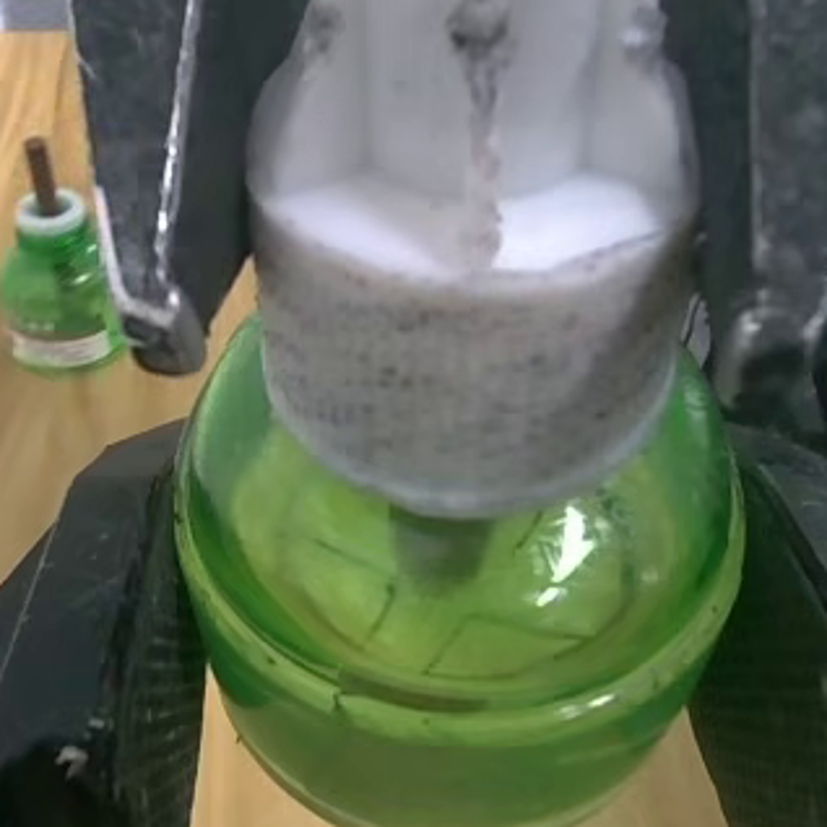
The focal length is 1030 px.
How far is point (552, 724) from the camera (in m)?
0.065
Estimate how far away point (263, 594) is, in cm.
6.7
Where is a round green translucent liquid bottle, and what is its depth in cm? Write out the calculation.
Position in the image: (453, 685)
Opposite edges: (186, 573), (722, 621)
Size in the image = sqrt((722 - 186)^2 + (621 - 573)^2) = 538 px
Actual size ≈ 3.6 cm
Depth = focal length * actual size / size in the image = 1030 * 3.6 / 538 = 6.9 cm
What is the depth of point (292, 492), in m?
0.065
